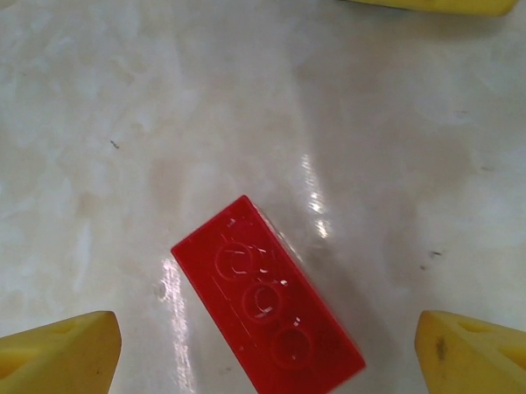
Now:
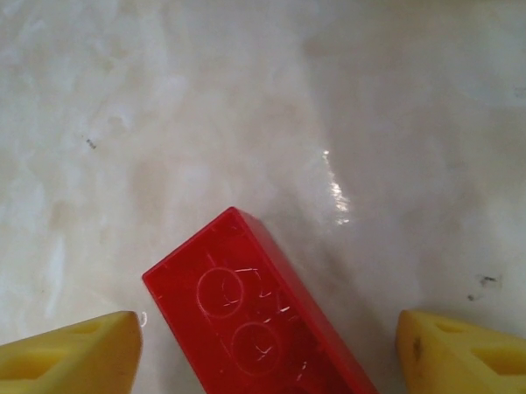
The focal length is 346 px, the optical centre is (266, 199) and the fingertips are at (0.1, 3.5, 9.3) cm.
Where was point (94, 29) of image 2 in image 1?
[117, 46]
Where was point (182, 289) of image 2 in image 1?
[203, 259]
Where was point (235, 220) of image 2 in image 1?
[247, 206]
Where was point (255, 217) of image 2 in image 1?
[258, 205]
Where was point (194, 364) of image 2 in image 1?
[215, 317]
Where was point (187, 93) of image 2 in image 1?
[199, 105]
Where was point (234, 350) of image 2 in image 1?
[245, 304]
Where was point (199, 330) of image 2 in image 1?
[218, 291]
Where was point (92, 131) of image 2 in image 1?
[115, 134]
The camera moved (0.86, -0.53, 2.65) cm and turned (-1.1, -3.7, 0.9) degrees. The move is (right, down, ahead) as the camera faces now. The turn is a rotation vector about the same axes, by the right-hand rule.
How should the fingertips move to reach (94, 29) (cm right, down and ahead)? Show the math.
Match in image 1: (117, 46)
Lens distortion: small
Without the rotation = (117, 46) rotated by (1.1, 3.7, -0.9) degrees = (139, 44)
Shift in x = 139 - 94 = 45 px
Pixels from centre = 139 - 266 = -127 px
Depth = (focal length × move right - pixels from centre × move ahead) / shift = (346 × 0.86 - (-127) × 2.65) / 45 = (297.56 - (-336.55)) / 45 = 634.11 / 45 = 14.1 cm
Right of the camera ≈ -7.1 cm
Down from the camera ≈ -7.1 cm
Offset = (right, down, depth) - fingertips = (-7.1, -7.1, 14.1) - (0.1, 3.5, 9.3) = (-7.2, -10.6, 4.8) cm
Would the fingertips close on that exact spot? no
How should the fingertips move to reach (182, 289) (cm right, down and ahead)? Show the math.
Match in image 1: (203, 259)
Lens distortion: small
Without the rotation = (203, 259) rotated by (1.1, 3.7, -0.9) degrees = (227, 252)
Shift in x = 227 - 182 = 45 px
Pixels from centre = 227 - 266 = -39 px
Depth = (focal length × move right - pixels from centre × move ahead) / shift = (346 × 0.86 - (-39) × 2.65) / 45 = (297.56 - (-103.35)) / 45 = 400.91 / 45 = 8.9 cm
Right of the camera = (x - centre x) × depth / focal length = (182 - 266) × 8.9 / 346 = -2.2 cm
Down from the camera = (y - centre y) × depth / focal length = (289 - 199) × 8.9 / 346 = 2.3 cm
Offset = (right, down, depth) - fingertips = (-2.2, 2.3, 8.9) - (0.1, 3.5, 9.3) = (-2.3, -1.2, -0.4) cm
Would the fingertips close on that exact spot? maybe
